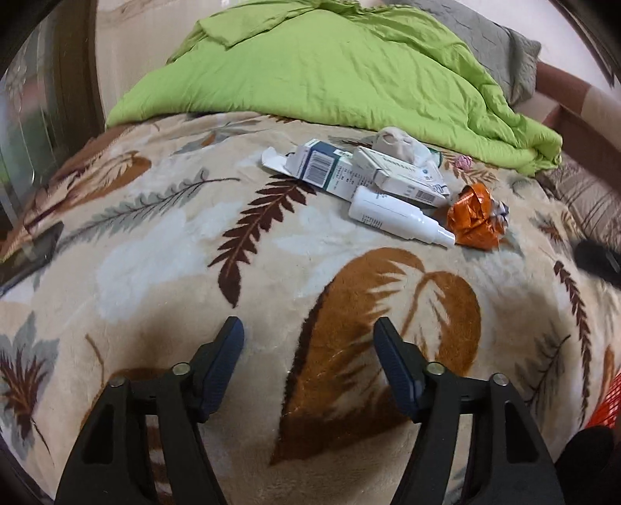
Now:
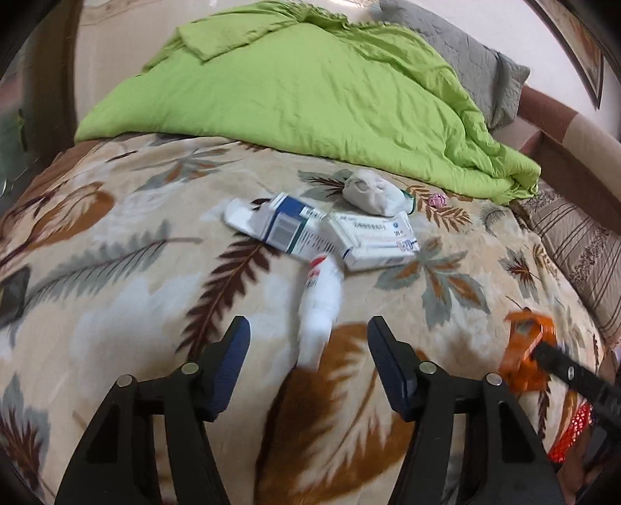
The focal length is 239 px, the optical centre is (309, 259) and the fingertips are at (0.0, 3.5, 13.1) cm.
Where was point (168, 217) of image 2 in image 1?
[206, 165]
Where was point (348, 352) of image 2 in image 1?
[388, 271]
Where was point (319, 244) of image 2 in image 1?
[353, 179]
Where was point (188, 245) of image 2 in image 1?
[227, 183]
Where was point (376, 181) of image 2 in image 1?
[402, 135]
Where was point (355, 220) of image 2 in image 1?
[384, 157]
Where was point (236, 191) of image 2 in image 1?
[271, 146]
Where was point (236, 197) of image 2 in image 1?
[271, 146]
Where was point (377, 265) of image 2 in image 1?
[408, 195]
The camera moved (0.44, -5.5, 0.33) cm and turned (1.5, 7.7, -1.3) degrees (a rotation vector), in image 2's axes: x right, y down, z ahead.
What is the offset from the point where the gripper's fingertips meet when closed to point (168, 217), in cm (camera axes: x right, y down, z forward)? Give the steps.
Match in image 1: (206, 165)
Lens distortion: too large to triangulate
Estimated depth ~ 20.9 cm
Right of the camera ~ -14.2 cm
Down from the camera ~ -4.2 cm
Offset = (right, down, depth) - fingertips = (-14.2, -4.2, 20.9) - (0.0, 3.5, 13.1) = (-14.2, -7.7, 7.8) cm
Between the fingers? no
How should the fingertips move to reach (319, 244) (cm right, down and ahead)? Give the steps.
Match in image 1: (353, 179)
Lens distortion: too large to triangulate
Estimated depth ~ 20.8 cm
Right of the camera = (x - centre x) * depth / focal length = (319 - 309) * 20.8 / 239 = 0.9 cm
Down from the camera = (y - centre y) * depth / focal length = (244 - 259) * 20.8 / 239 = -1.3 cm
Offset = (right, down, depth) - fingertips = (0.9, -1.3, 20.8) - (0.0, 3.5, 13.1) = (0.9, -4.8, 7.7) cm
Between the fingers? no
